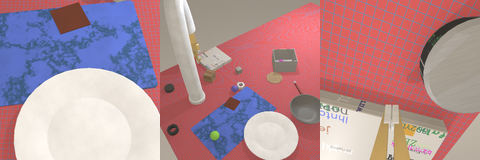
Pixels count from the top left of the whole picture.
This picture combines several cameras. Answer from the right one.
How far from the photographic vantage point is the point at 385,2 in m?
0.121

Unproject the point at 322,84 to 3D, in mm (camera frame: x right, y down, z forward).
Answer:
(-92, 5, 157)

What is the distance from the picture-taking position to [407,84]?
0.156m

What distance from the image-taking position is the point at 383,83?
15.5cm

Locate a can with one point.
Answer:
[464,64]

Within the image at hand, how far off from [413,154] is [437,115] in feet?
0.191

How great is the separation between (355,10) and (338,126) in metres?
0.126

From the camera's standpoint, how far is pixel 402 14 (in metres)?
0.125

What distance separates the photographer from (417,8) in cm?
12.3

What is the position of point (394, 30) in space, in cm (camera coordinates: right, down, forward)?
(-0.5, -4.8, 13.1)

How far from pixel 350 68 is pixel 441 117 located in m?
0.127

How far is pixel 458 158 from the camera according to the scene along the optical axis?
1618mm

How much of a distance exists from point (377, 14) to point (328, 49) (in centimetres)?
6.4

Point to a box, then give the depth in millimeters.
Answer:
[355, 128], 155 millimeters

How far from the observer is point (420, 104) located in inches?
6.58

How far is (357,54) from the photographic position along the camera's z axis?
14.1cm
